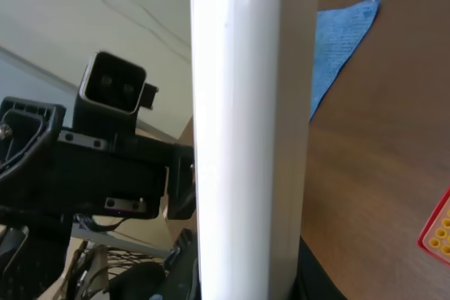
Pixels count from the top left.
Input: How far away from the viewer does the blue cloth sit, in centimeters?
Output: around 50.1 cm
